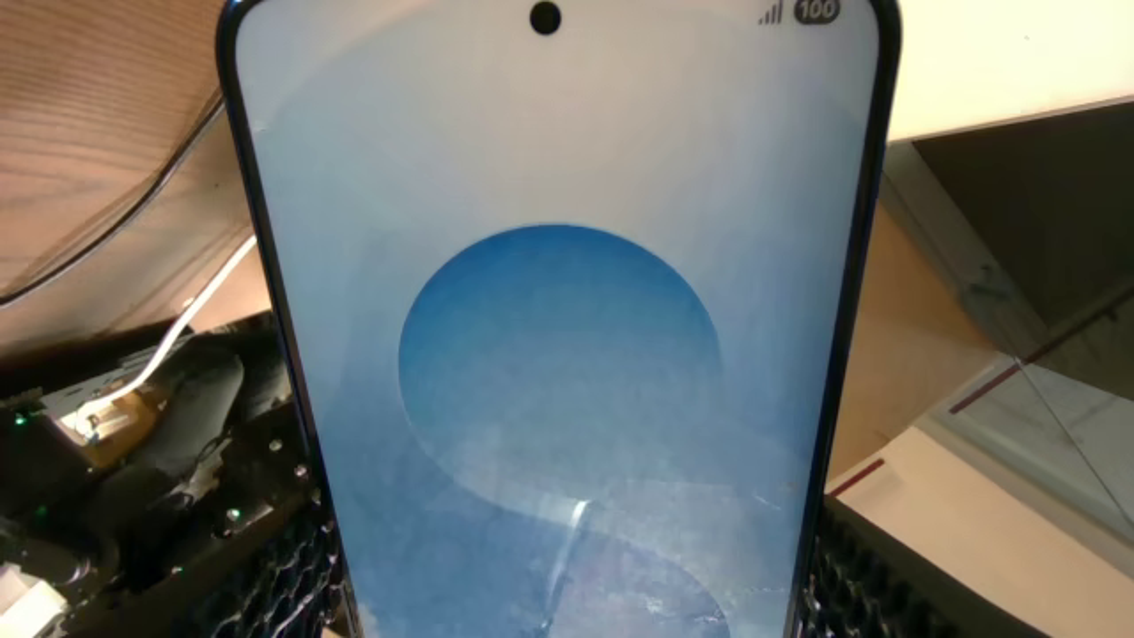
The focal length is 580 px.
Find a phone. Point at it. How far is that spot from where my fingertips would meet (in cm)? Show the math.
Where the fingertips would meet: pixel (565, 523), depth ≈ 9.5 cm
Phone: pixel (560, 178), depth ≈ 7.1 cm
Forward = object depth - fingertip depth = 7.1 - 9.5 = -2.4 cm
Right of the fingertips ≈ 0.0 cm
Down from the fingertips ≈ -5.1 cm
Straight-line distance = √(forward² + right² + down²) = √((-2.4)² + 0.0² + (-5.1)²) = 5.6 cm
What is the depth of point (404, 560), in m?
0.091
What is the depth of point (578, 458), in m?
0.084
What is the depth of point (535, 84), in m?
0.067
